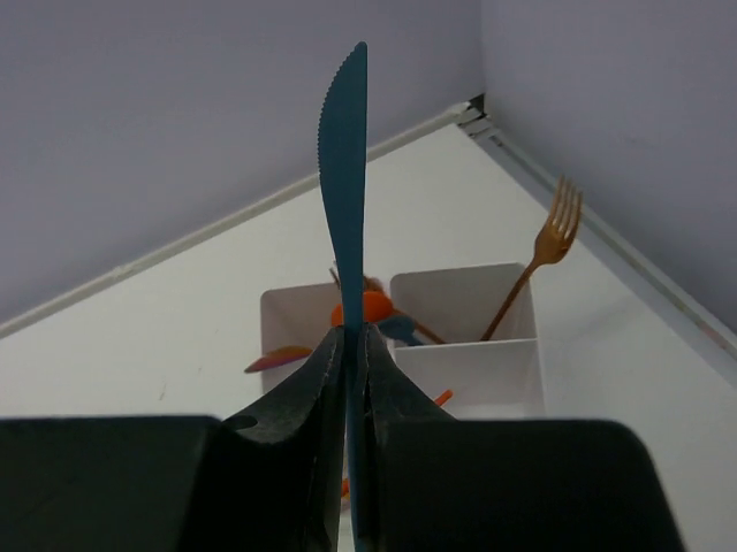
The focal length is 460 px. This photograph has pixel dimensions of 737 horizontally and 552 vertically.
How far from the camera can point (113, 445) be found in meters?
0.03

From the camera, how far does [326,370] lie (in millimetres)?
104

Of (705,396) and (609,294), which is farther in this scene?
(609,294)

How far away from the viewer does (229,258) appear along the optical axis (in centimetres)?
56.3

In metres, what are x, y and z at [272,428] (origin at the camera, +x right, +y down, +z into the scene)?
(-0.015, 0.023, 0.071)

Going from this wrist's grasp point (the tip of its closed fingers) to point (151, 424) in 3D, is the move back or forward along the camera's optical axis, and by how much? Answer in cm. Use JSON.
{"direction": "back", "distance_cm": 11.5}

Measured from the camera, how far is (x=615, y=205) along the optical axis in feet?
1.60

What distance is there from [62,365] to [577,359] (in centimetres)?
55.3

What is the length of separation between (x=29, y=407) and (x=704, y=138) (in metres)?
0.70

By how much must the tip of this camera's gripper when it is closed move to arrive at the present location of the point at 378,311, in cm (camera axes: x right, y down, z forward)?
(1.0, 0.1, 14.5)

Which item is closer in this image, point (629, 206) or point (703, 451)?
point (703, 451)

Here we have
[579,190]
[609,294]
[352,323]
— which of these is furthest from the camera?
[579,190]

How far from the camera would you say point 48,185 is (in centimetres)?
51.3

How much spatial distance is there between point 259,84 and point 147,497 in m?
0.56

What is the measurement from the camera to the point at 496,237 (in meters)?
0.49

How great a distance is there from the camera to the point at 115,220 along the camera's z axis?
573mm

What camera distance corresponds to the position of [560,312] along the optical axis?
42.1cm

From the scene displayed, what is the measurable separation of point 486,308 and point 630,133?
247mm

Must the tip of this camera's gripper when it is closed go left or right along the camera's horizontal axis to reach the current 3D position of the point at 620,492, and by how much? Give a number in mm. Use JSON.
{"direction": "right", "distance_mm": 22}

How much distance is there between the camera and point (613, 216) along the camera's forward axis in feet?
1.63

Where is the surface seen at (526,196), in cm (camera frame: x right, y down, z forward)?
(17.6, -9.4, 51.4)

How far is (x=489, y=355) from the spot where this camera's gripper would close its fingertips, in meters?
0.17

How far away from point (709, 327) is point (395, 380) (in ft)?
1.36

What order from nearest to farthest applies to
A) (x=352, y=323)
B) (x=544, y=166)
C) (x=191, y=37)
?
1. (x=352, y=323)
2. (x=191, y=37)
3. (x=544, y=166)

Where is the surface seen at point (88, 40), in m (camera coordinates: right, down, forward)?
(-0.271, -0.229, 0.432)

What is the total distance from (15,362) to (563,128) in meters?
0.70
